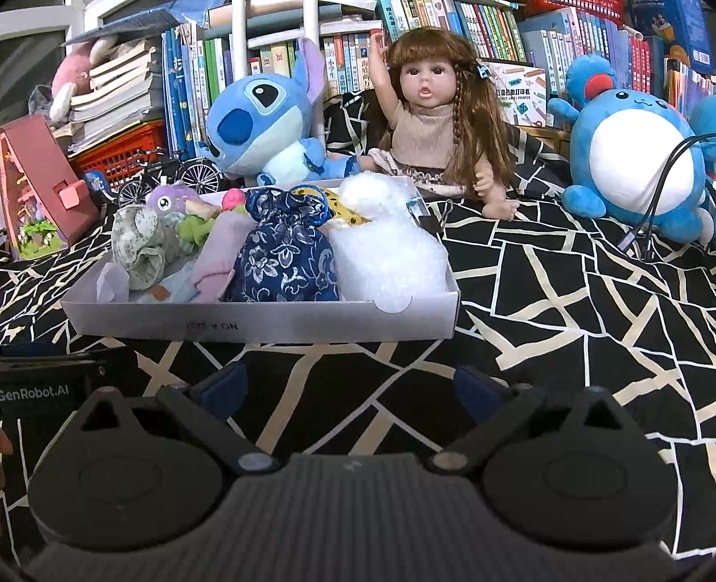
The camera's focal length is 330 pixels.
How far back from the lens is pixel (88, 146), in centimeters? 39.6 cm
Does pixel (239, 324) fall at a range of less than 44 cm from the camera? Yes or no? yes
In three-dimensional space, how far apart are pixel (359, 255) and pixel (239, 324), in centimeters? 8.2 cm
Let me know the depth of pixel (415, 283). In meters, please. 0.180 m
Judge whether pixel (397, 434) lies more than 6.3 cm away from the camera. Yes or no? yes
